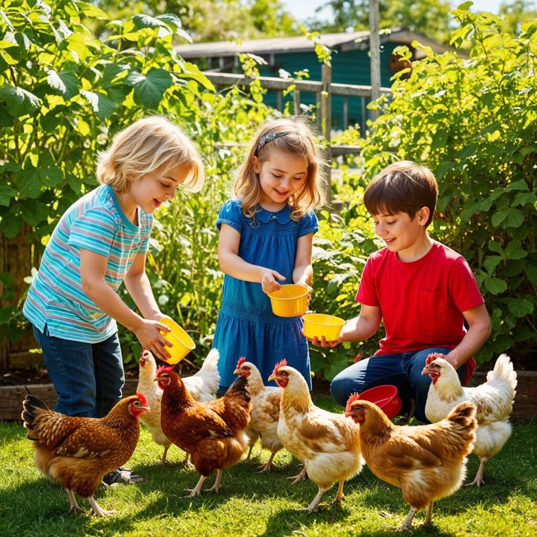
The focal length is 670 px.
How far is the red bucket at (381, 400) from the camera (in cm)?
344.9
